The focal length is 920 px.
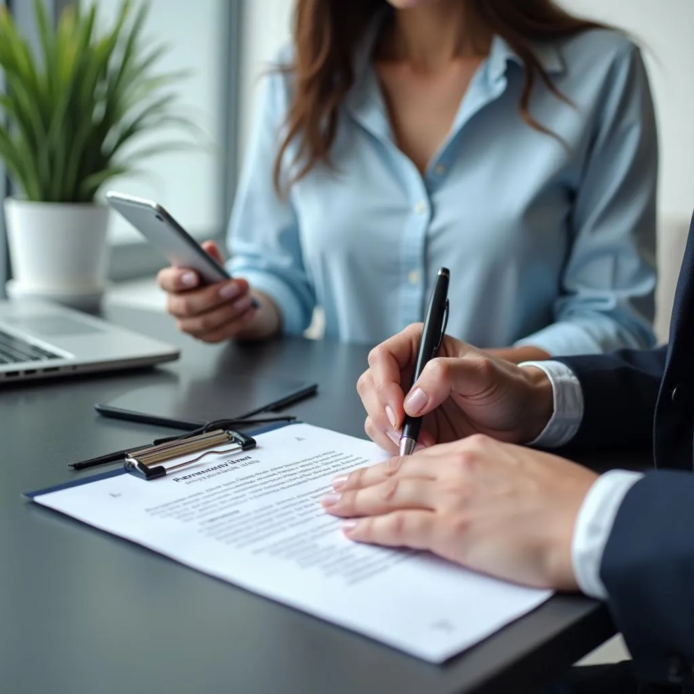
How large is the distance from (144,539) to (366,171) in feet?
3.07

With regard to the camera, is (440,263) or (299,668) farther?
(440,263)

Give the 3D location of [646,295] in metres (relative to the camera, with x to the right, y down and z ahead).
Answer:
(0.43, -0.07, 1.31)

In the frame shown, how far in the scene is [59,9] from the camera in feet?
6.55

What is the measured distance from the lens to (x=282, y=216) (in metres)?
1.51

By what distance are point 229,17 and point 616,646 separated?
2.02 meters

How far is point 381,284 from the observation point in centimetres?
144

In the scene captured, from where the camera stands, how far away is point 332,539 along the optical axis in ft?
1.94

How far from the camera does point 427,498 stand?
59 cm

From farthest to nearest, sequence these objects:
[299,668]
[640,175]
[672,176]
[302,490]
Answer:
[672,176]
[640,175]
[302,490]
[299,668]

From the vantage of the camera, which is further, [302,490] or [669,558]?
[302,490]

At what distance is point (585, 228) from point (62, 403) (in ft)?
2.60

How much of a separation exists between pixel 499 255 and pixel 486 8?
39 cm

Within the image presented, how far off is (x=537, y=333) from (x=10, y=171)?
0.92 metres

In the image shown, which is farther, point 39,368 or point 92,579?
point 39,368

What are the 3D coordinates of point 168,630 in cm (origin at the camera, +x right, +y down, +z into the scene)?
(-9, 15, 49)

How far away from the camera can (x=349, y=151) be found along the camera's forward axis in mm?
1440

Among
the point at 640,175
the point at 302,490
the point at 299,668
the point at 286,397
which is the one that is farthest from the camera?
the point at 640,175

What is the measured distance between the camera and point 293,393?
0.96m

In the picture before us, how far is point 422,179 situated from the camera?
138cm

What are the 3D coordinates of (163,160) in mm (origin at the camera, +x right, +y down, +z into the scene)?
(-505, -512, 2529)

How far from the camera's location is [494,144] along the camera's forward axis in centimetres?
137

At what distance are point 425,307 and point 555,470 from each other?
0.82m
